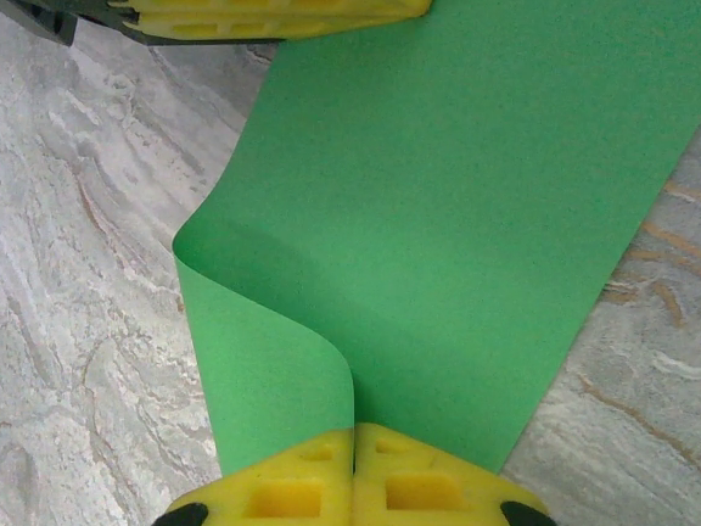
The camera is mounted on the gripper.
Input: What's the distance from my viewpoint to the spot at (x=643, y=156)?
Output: around 0.080 metres
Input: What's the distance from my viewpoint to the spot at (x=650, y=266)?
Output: around 0.084 metres
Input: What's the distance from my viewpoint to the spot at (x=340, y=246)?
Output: around 0.101 metres
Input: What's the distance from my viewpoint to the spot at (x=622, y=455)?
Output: around 0.084 metres
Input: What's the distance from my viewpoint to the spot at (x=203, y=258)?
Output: around 0.122 metres
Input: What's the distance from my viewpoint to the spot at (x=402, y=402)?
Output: around 0.094 metres
